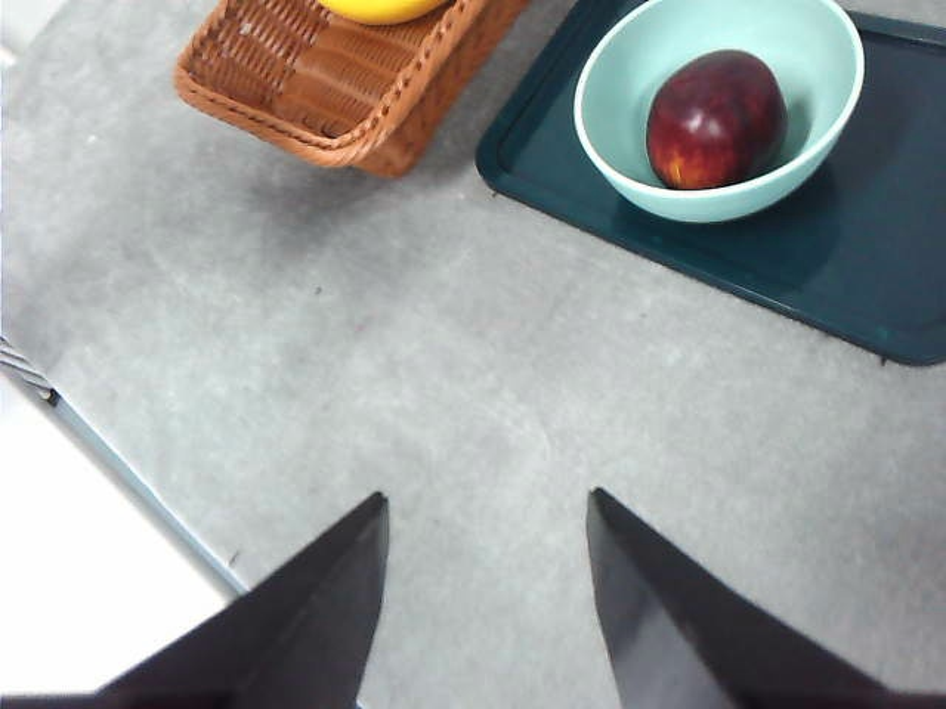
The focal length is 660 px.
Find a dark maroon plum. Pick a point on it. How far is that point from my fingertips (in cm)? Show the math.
Where the fingertips would meet: pixel (489, 512), depth ≈ 12.3 cm
Dark maroon plum: pixel (716, 117), depth ≈ 28.7 cm
Ahead = object depth - fingertip depth = 28.7 - 12.3 = 16.4 cm
Right of the fingertips ≈ 9.8 cm
Down from the fingertips ≈ -13.1 cm
Straight-line distance = √(ahead² + right² + down²) = √(16.4² + 9.8² + (-13.1)²) = 23.2 cm
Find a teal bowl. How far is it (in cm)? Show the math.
Position in the image: (710, 192)
Edges: (572, 112), (852, 112)
Size in the image = 852 - 572 = 280 px
True size ≈ 11.5 cm
Depth = focal length × true size / size in the image = 660 × 11.5 / 280 = 27.1 cm
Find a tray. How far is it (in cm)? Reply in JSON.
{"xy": [872, 265], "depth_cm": 29.5}
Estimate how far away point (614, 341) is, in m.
0.329
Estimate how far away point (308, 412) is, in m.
0.376
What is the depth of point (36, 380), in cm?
47.1
